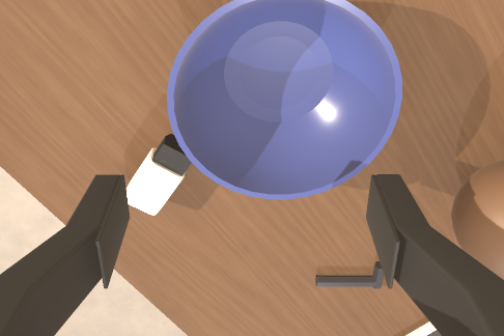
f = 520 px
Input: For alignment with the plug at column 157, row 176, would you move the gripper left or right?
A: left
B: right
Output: A
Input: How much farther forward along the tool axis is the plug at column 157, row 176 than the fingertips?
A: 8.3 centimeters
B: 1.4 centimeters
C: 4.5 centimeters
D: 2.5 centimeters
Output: A
